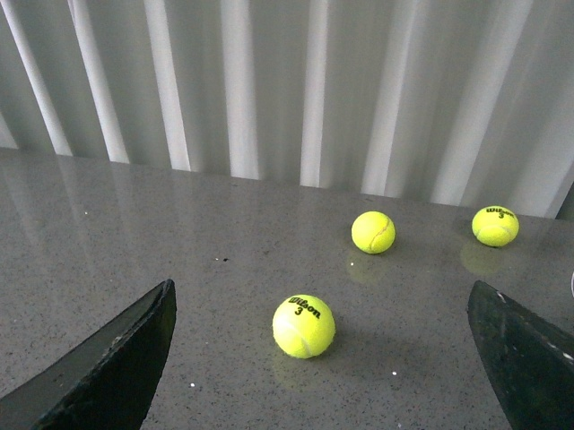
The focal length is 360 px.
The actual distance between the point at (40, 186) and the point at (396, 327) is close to 71 cm.
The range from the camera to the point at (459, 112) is 62 cm.
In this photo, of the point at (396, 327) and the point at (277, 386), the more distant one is the point at (396, 327).
